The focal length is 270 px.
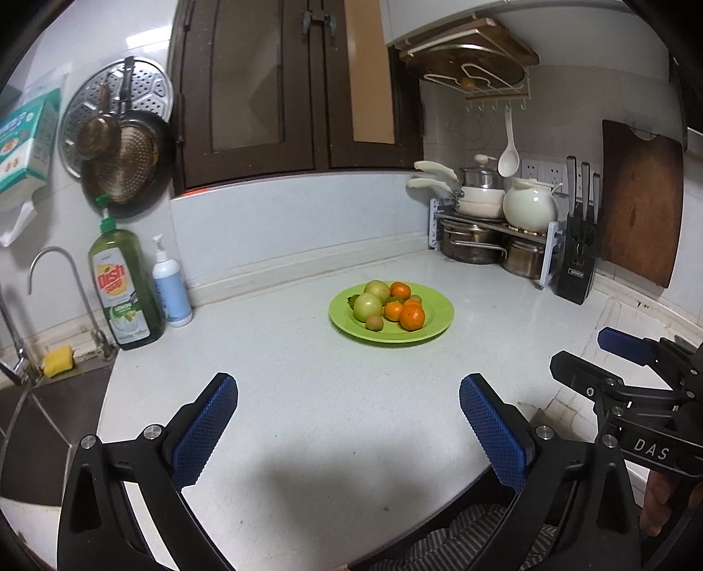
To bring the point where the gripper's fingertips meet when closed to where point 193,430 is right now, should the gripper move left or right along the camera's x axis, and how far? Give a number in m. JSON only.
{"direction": "left", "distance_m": 0.051}

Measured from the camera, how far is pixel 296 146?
0.598 m

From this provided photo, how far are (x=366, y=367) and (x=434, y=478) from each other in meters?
0.182

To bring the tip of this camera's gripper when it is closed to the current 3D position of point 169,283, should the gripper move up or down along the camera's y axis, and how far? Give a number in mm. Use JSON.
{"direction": "up", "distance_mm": 63}

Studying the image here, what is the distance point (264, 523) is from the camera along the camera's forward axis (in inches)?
6.41

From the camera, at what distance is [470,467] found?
0.204 m

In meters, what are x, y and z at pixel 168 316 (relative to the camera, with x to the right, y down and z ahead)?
(-0.356, 0.036, 0.449)

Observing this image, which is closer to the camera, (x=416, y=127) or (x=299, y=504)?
(x=299, y=504)

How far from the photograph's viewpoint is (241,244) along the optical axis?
564mm

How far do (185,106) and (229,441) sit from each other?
0.666m

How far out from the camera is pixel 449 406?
0.280m

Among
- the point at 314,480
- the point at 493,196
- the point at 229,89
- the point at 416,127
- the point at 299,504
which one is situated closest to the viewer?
the point at 299,504

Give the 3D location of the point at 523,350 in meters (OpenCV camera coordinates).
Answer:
(0.276, 0.081, 0.355)

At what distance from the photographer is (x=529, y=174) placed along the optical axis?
62.5cm

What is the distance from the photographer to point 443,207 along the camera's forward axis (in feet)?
2.545

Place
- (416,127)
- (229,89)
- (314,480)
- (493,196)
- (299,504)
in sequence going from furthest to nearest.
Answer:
(416,127)
(493,196)
(229,89)
(314,480)
(299,504)

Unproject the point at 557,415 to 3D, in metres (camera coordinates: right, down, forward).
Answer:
(0.254, 0.142, 0.232)

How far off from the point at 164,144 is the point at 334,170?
1.460 ft

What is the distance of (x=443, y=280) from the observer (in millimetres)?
612

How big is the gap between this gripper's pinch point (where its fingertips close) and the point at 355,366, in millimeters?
236

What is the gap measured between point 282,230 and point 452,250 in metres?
0.475

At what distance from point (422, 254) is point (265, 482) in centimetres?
74.5

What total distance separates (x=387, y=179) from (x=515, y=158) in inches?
14.85

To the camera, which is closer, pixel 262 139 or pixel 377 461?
pixel 377 461

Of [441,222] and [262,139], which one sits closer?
[262,139]

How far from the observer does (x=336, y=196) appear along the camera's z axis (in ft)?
2.092

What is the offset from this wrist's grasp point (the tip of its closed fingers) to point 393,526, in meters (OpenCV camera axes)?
(0.038, 0.153, 0.030)
